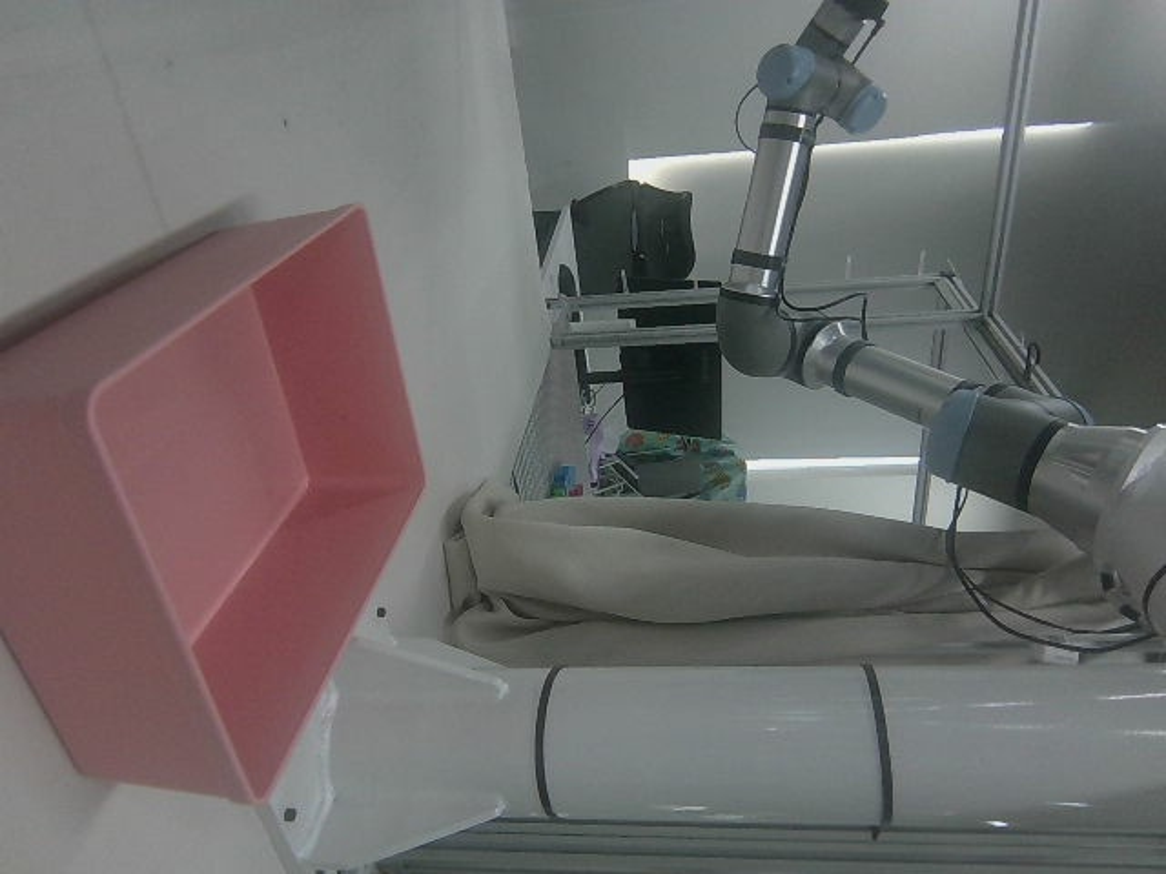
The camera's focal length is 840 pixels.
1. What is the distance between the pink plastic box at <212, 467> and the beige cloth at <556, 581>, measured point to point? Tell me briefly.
Straight-line distance, the pink plastic box at <212, 467> to the beige cloth at <556, 581>: 52.7 cm.
